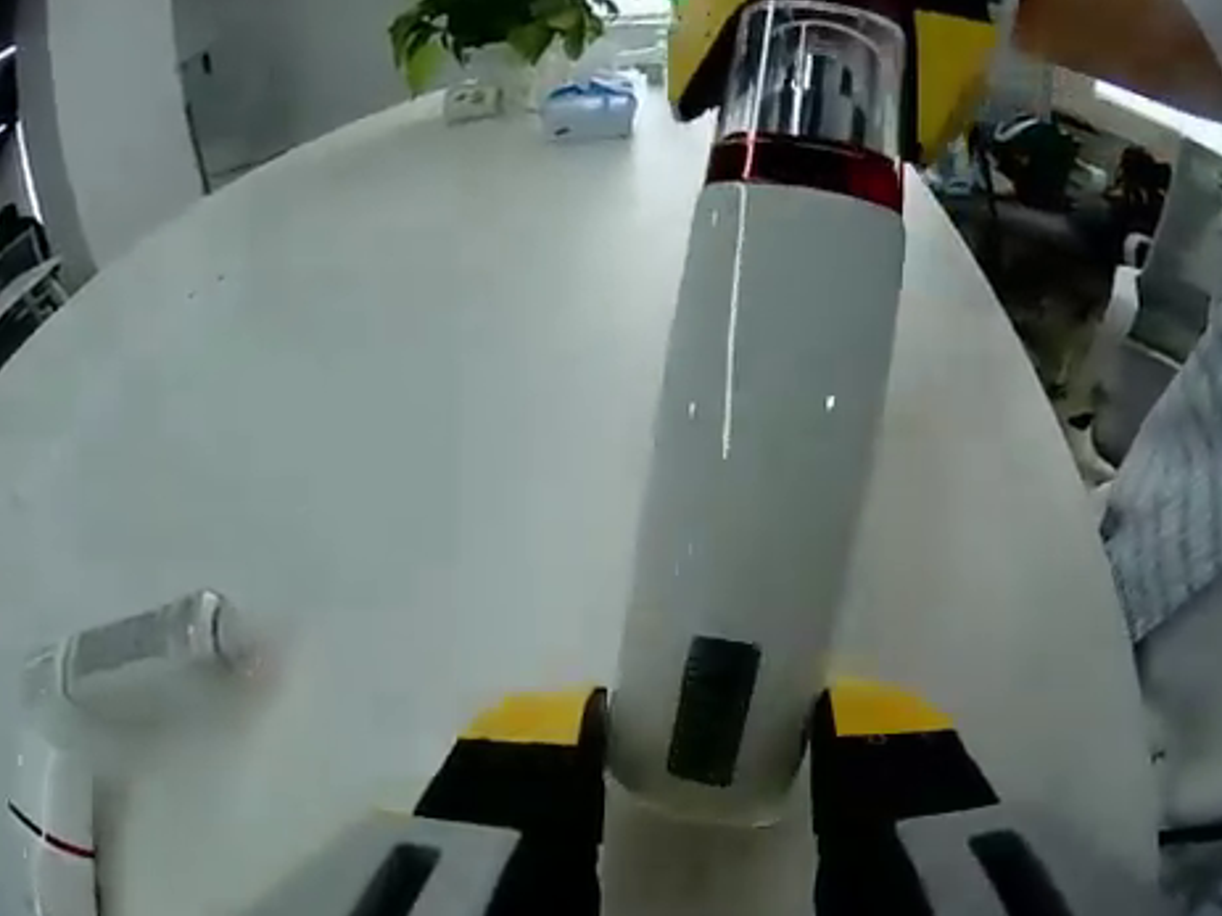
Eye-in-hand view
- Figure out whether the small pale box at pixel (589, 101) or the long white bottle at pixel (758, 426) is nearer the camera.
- the long white bottle
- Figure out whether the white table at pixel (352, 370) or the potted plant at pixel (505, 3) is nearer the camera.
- the white table
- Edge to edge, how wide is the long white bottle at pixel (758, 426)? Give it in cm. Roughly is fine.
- ~4 centimetres
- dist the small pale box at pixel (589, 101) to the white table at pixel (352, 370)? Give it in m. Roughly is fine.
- ~0.46 metres
